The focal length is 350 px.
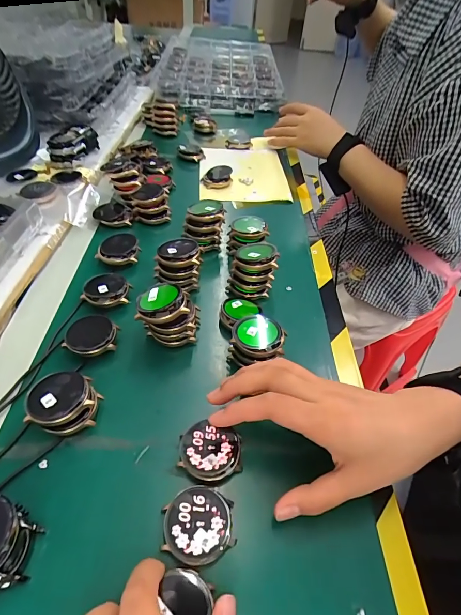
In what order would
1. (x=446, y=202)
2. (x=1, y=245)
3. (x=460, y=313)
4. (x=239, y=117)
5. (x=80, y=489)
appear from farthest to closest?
(x=460, y=313), (x=239, y=117), (x=446, y=202), (x=1, y=245), (x=80, y=489)

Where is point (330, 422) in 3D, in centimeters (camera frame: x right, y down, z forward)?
(6.5, 7.4, 22.5)

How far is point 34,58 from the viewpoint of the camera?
545 mm

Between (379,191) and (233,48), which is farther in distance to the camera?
(233,48)

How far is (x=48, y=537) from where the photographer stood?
0.228 meters

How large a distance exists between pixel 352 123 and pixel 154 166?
0.697 metres

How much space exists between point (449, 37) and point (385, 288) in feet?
1.280

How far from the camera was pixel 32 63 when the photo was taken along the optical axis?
549 millimetres

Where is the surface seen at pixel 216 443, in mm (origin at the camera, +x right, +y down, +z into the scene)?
(-11, 102, 262)

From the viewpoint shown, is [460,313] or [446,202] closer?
[446,202]

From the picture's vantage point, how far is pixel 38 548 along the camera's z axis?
0.222 meters

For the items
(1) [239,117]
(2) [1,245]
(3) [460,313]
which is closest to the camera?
(2) [1,245]

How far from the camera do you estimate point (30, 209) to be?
1.350 ft

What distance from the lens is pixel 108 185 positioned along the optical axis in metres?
0.488

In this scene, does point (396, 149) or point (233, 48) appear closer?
point (396, 149)

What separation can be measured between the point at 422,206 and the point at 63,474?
1.747 ft

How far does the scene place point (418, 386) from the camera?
28.0 cm

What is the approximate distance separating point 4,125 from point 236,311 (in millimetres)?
460

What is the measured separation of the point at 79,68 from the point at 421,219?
59.6cm

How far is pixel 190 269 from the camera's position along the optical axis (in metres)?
0.360

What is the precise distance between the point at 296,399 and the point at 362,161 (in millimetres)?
493

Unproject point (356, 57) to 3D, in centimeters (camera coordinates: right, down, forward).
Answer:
(28.2, -56.2, 77.9)

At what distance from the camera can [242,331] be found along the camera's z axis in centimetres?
30.7
